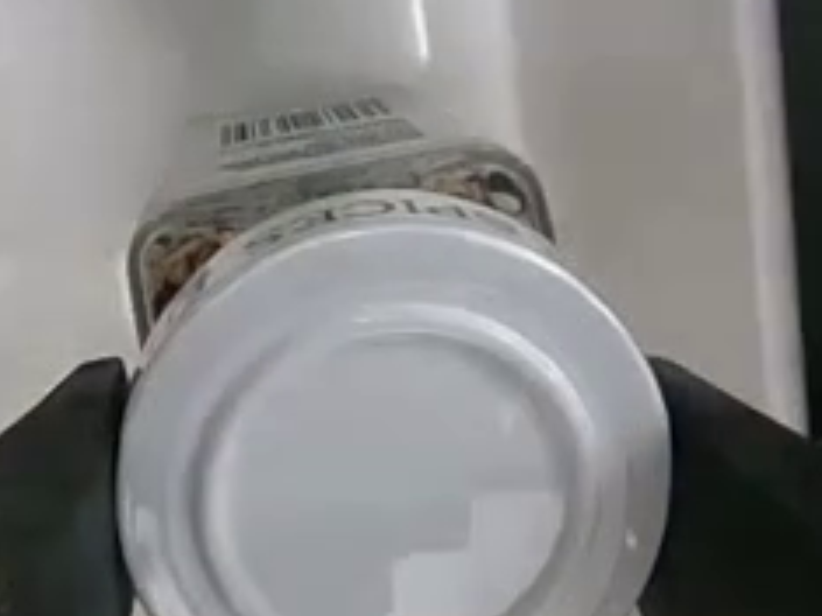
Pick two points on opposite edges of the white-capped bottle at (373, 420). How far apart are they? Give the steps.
Physical size ≈ 4.4 cm
Opposite edges: (128, 405), (670, 439)
Apparent size = √((670 − 128)² + (439 − 405)²) = 543 px
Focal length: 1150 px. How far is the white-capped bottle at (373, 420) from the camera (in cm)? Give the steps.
Depth = focal length × physical size / apparent size = 1150 × 4.4 / 543 = 9.3 cm
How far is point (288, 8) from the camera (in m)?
0.21
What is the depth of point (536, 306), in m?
0.09
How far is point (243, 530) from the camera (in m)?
0.09
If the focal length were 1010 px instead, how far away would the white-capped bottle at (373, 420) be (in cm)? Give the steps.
Depth = focal length × physical size / apparent size = 1010 × 4.4 / 543 = 8.2 cm
